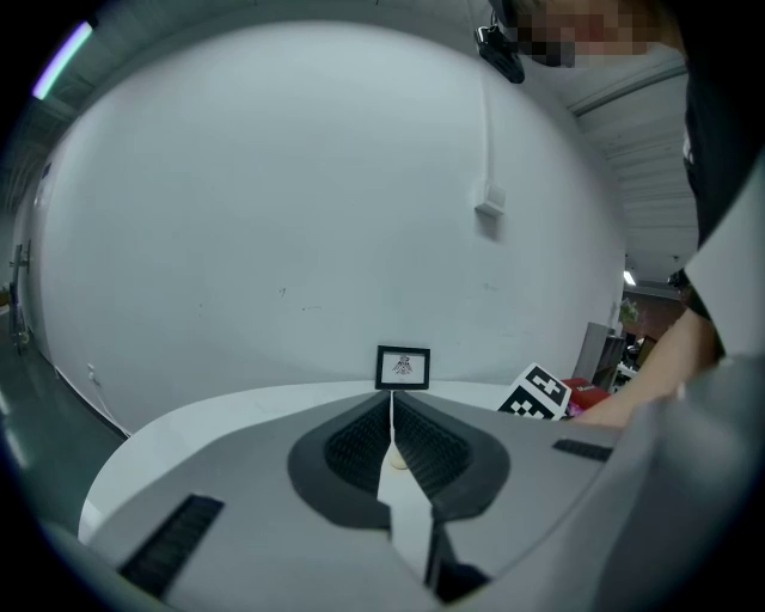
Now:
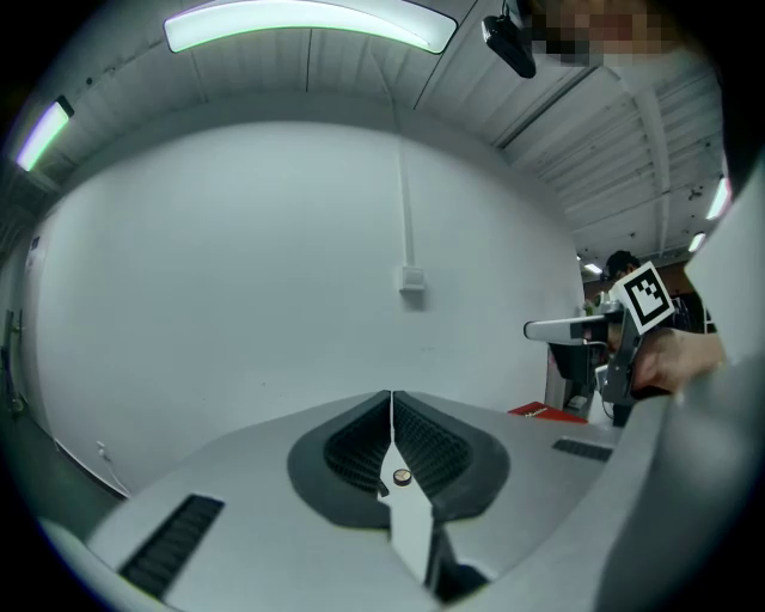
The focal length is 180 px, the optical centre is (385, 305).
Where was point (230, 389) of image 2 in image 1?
[236, 293]
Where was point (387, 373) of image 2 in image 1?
[444, 304]
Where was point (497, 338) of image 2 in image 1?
[553, 301]
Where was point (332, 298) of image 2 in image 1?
[396, 193]
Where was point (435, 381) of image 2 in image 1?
[490, 329]
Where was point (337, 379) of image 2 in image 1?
[383, 298]
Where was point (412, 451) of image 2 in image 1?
on the gripper
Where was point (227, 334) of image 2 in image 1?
[246, 218]
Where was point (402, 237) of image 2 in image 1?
[482, 152]
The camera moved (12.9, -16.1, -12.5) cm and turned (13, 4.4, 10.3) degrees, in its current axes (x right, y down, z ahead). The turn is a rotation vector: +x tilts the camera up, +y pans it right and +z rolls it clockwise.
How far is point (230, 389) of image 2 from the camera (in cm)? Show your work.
Same point in image 1: (236, 293)
Lens distortion: too large to triangulate
Depth by eye ≈ 46.2 cm
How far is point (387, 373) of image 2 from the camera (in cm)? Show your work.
Same point in image 1: (444, 304)
Lens distortion: small
Without the rotation = (444, 304) rotated by (-13, -4.4, -10.3) degrees = (433, 335)
Parallax in x = 433 - 387 = 46 px
Pixels from centre = 433 - 385 = 48 px
Depth = (focal length * move right - pixels from centre * move ahead) / parallax = (180 * 12.9 - 48 * (-12.5)) / 46 = (2322 - (-600)) / 46 = 2922 / 46 = 63.5 cm
